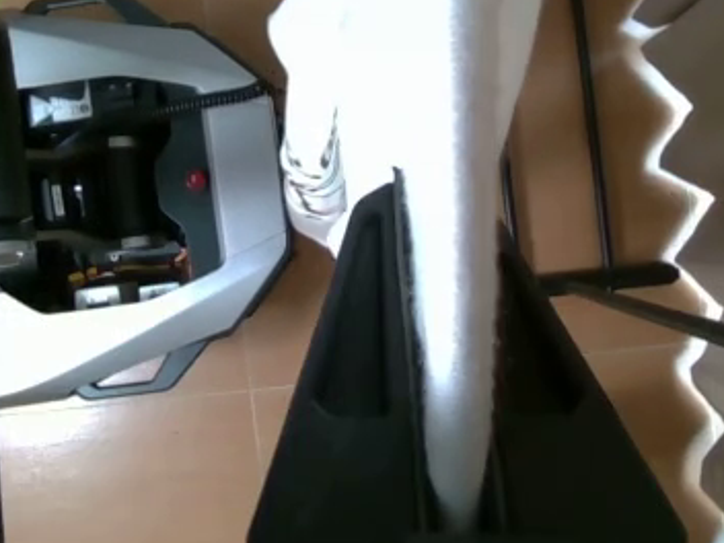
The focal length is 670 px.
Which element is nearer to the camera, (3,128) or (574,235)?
(3,128)

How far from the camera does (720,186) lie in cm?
104.6

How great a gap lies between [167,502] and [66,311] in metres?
0.457

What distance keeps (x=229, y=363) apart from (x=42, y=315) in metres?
0.351

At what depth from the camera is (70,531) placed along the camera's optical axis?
1256mm

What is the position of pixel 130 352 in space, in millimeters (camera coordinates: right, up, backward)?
(-341, -118, -973)

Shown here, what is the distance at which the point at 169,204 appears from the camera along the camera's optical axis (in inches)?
37.62

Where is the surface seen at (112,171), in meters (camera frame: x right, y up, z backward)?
(-0.371, 0.148, -0.967)

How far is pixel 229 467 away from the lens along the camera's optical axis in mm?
1235

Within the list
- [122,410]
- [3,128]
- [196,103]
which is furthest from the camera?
[122,410]

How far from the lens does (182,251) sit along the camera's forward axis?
98.9 cm

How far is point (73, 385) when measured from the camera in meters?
0.987

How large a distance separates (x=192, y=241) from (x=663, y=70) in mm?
829

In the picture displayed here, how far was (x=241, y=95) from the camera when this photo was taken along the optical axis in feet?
2.997

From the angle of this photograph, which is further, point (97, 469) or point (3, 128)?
point (97, 469)

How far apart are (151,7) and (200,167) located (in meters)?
0.365

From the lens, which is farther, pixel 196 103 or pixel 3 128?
pixel 196 103

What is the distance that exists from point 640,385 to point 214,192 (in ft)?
2.666

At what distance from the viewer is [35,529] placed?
1.257 meters

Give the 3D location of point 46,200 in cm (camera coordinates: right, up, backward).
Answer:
(-45.6, 10.3, -94.2)

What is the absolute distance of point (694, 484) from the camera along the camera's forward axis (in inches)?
47.51

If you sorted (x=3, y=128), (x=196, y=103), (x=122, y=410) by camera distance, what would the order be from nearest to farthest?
1. (x=3, y=128)
2. (x=196, y=103)
3. (x=122, y=410)

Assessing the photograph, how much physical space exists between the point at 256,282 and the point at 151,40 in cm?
37.2
